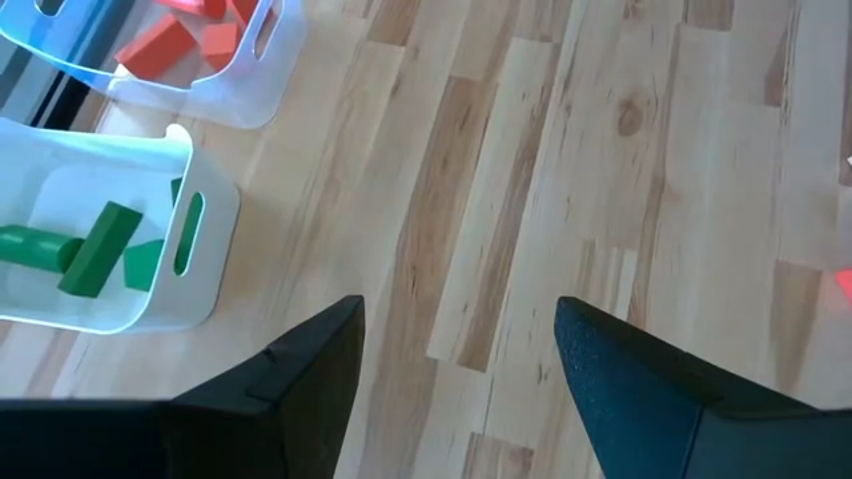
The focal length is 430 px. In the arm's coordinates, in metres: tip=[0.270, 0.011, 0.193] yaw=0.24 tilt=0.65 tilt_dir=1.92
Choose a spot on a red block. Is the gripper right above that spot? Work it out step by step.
Red block: at (149, 55)
Going straight down, the gripper lands at: (469, 353)
Gap right in the picture ≈ -0.270 m
Gap up in the picture ≈ 0.255 m
Picture right, in the arm's axes = (cos(yaw), sin(yaw)) = (cos(0.24), sin(0.24)) = (0.971, 0.238)
Picture up, in the arm's axes = (-sin(yaw), cos(yaw)) = (-0.238, 0.971)
Move = gap right × picture right + gap up × picture up = -0.270 × (0.971, 0.238) + 0.255 × (-0.238, 0.971) = (-0.323, 0.183) m
Goal = tip + move = (0.270, 0.011) + (-0.323, 0.183) = (-0.053, 0.194) m
Length of the move = √((-0.323)² + 0.183²) = 0.371 m
Lined up (within 0.02 m)? 0.371 ≥ 0.02, so no
